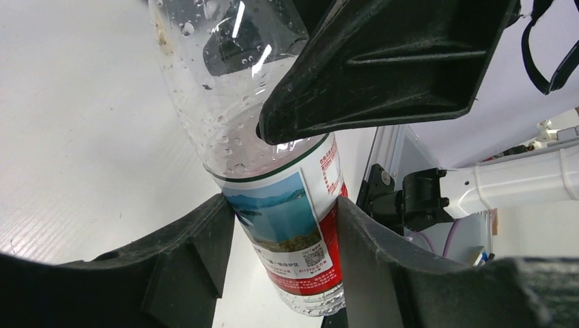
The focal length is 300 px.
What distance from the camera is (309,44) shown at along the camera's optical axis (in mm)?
90

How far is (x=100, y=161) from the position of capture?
299 mm

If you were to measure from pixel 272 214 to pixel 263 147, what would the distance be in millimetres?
30

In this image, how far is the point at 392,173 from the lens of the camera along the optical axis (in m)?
0.644

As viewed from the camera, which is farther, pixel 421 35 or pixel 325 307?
pixel 325 307

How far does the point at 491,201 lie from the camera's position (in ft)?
1.303

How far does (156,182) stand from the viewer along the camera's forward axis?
330mm

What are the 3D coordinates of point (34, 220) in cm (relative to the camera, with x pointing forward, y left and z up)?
(25.6, 22.7, -4.6)

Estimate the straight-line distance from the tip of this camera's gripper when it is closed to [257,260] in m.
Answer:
0.262

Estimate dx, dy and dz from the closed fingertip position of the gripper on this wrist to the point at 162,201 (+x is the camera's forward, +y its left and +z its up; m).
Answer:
(0.179, 0.141, -0.022)

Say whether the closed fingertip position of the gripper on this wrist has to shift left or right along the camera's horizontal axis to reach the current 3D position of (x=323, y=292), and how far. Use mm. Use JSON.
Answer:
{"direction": "right", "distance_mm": 21}

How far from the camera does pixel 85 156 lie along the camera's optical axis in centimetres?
29.2

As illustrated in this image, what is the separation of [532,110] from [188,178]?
0.735 m

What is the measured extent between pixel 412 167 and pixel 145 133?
0.589m

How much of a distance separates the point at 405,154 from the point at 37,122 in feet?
2.189

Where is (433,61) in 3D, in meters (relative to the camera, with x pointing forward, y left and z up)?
(0.104, -0.049, 0.037)

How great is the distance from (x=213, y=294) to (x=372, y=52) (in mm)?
102

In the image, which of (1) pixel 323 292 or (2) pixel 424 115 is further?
(1) pixel 323 292

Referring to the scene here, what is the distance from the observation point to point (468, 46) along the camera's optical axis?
0.099m

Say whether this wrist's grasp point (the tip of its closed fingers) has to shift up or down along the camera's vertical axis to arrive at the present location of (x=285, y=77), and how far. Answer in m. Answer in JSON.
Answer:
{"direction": "up", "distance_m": 0.045}

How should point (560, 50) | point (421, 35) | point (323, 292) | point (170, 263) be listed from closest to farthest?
point (170, 263) → point (421, 35) → point (323, 292) → point (560, 50)

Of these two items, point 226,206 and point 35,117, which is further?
point 35,117

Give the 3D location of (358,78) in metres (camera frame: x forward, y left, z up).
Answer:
(0.100, -0.022, 0.030)

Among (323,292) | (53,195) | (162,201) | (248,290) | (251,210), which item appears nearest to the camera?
(251,210)

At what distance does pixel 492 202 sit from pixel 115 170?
0.465 m

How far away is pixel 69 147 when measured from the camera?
0.939 ft

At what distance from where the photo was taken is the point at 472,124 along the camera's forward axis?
2.359ft
